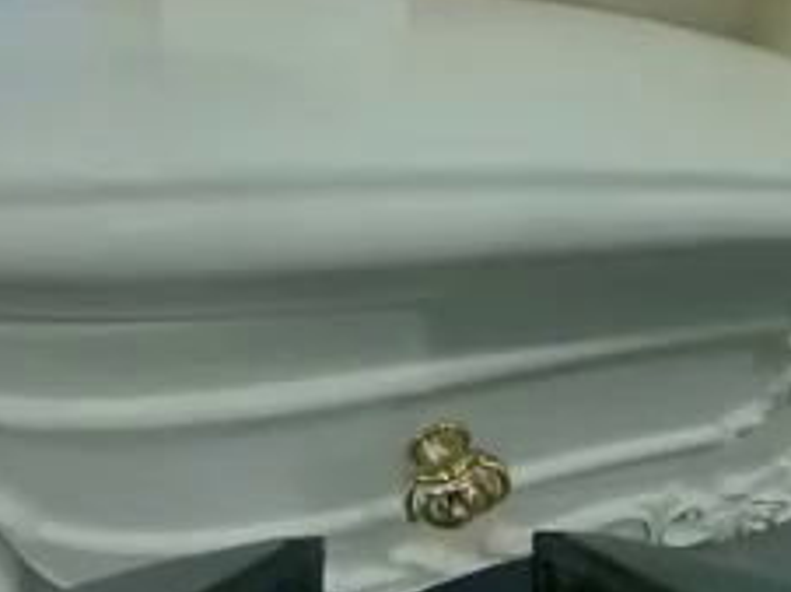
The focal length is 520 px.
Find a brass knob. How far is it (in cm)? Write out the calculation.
Location: (460, 485)
Edges: (409, 444), (478, 514)
Apparent size = √((478 - 409)² + (514 - 444)²) = 98 px
True size ≈ 2.9 cm
Distance = focal length × true size / apparent size = 520 × 2.9 / 98 = 15.4 cm
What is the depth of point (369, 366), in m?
0.127
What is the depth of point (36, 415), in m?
0.110
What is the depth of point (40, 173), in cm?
8.4
